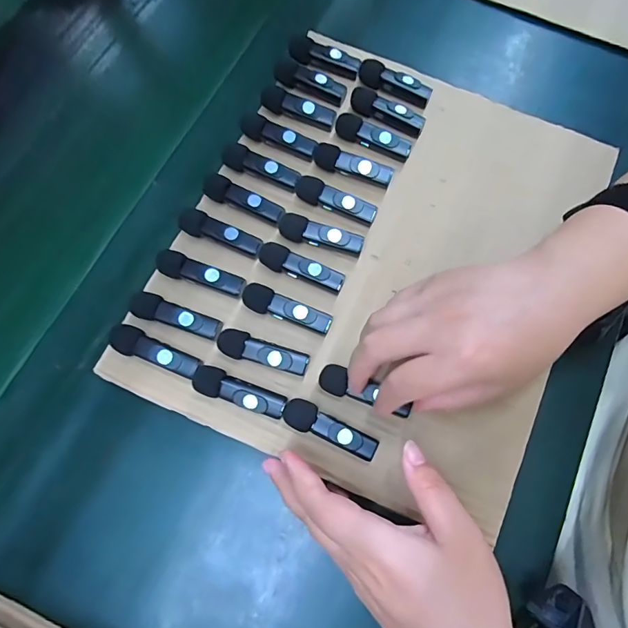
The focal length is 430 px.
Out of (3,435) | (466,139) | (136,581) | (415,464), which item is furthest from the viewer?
(466,139)

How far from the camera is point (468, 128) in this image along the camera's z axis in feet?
1.226

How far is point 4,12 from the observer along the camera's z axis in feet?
2.410

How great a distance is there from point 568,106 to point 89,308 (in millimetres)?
476

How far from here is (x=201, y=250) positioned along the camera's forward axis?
1.108 ft

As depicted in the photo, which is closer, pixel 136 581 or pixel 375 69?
pixel 136 581

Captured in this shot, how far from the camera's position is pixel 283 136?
0.355 metres

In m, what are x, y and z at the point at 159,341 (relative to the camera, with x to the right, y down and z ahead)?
(-0.108, 0.020, 0.312)

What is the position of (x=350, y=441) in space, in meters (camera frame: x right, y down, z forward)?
(0.024, 0.083, 0.275)

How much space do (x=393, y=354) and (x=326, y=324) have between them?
7.8cm

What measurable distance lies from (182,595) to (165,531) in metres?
0.042

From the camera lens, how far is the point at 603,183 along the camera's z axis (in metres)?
0.347

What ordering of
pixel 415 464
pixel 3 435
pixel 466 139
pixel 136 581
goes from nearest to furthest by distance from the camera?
pixel 415 464 → pixel 136 581 → pixel 3 435 → pixel 466 139

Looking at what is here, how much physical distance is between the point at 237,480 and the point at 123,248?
0.208 m

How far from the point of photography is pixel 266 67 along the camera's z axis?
15.64 inches

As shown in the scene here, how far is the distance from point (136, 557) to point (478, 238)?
1.118ft

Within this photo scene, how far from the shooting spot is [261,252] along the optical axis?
0.324 metres

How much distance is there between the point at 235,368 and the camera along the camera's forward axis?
30.7 cm

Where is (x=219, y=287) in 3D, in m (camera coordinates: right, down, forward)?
(-0.067, -0.019, 0.317)

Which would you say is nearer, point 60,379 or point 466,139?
point 60,379

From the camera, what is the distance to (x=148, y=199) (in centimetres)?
38.3

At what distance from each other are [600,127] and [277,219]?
1.113ft
